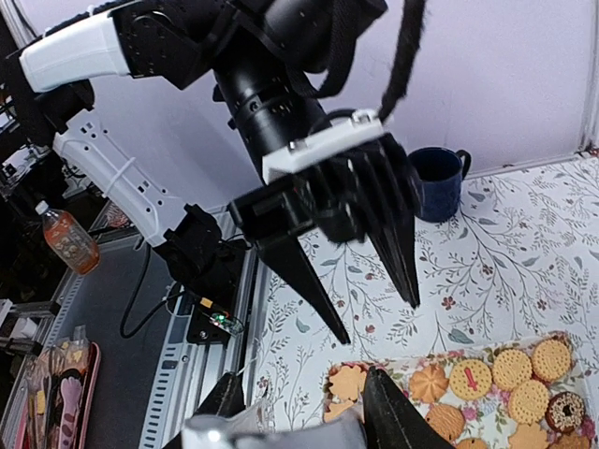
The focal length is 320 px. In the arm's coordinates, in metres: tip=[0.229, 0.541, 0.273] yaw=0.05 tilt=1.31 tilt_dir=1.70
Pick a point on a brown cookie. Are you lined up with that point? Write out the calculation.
Brown cookie: pixel (445, 420)
Going straight down, the gripper lands: below the image
Error right in the image ≈ 0.077 m
Error up in the image ≈ 0.025 m
Image right, in the arm's axes = (cos(yaw), sin(yaw)) = (cos(0.05), sin(0.05)) = (0.999, 0.050)
Image up, in the arm's axes = (-sin(yaw), cos(yaw)) = (-0.050, 0.999)
Move = error right × image right + error up × image up = 0.077 × (0.999, 0.050) + 0.025 × (-0.050, 0.999) = (0.076, 0.029) m
Goal = tip + move = (0.229, 0.541) + (0.076, 0.029) = (0.305, 0.570) m
Length of the move = √(0.076² + 0.029²) = 0.081 m
Lined up (within 0.02 m)? 0.081 ≥ 0.02, so no
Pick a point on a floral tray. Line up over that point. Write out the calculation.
Floral tray: pixel (489, 423)
Going straight down, the gripper lands: below the image
Error right in the image ≈ 0.124 m
Error up in the image ≈ 0.010 m
Image right, in the arm's axes = (cos(yaw), sin(yaw)) = (cos(0.05), sin(0.05)) = (0.999, 0.050)
Image up, in the arm's axes = (-sin(yaw), cos(yaw)) = (-0.050, 0.999)
Move = error right × image right + error up × image up = 0.124 × (0.999, 0.050) + 0.010 × (-0.050, 0.999) = (0.123, 0.016) m
Goal = tip + move = (0.229, 0.541) + (0.123, 0.016) = (0.352, 0.557) m
Length of the move = √(0.123² + 0.016²) = 0.124 m
Already lined up (within 0.02 m)? 0.124 ≥ 0.02, so no
